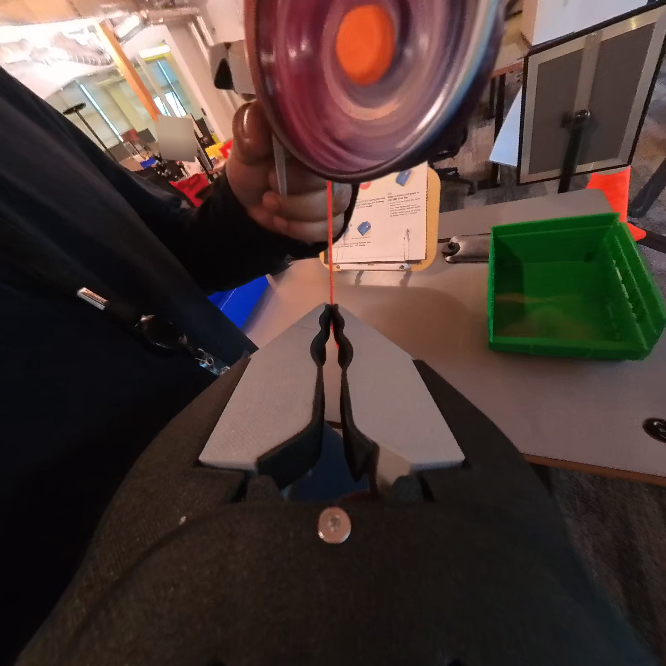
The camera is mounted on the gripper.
viewer distance to the green bin at (562,288) = 57.1 centimetres
far object pixel (184,396) vs the grey desk at (468,378) = The grey desk at (468,378)
less depth (the blue bin at (241,299) vs pixel (501,414)) = Pixel (501,414)
sensor-to-tan board at (433,223) distance = 66.0 centimetres
pixel (520,359) depth (from camera) = 50.3 centimetres
